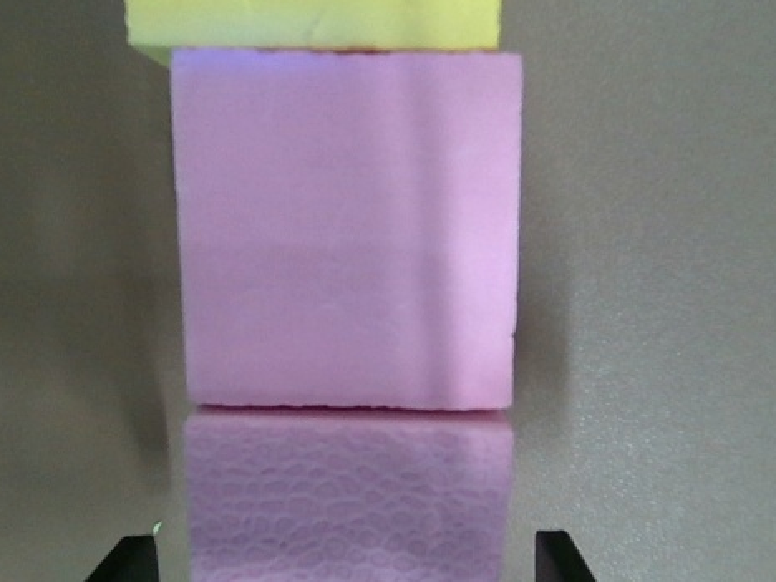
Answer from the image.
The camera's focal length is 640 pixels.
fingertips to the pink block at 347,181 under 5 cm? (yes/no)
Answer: no
